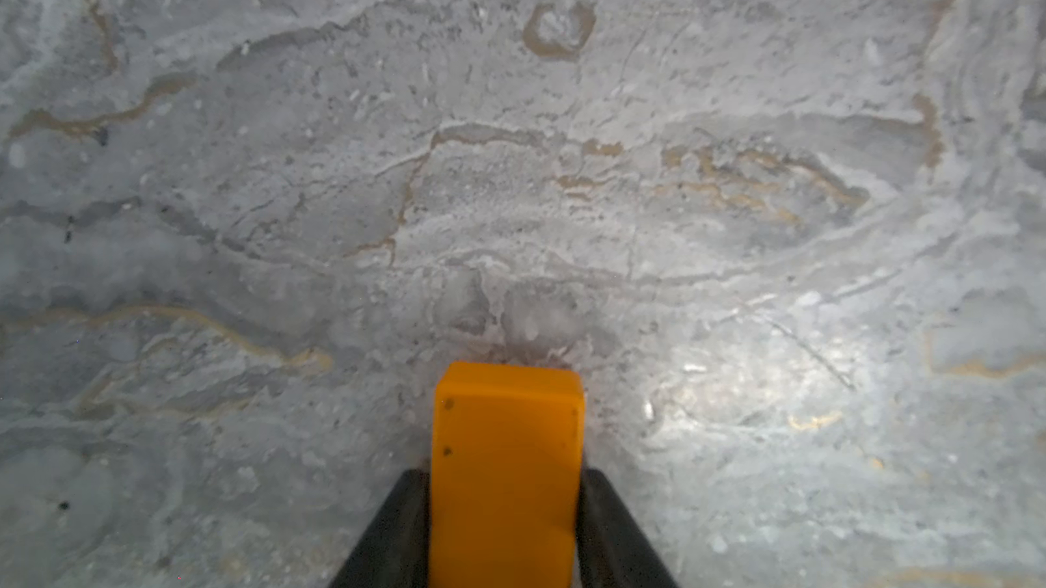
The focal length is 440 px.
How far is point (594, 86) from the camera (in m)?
0.091
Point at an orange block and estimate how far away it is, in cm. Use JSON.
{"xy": [507, 428], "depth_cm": 8.1}
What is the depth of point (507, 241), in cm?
9.5
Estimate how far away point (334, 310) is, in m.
0.099
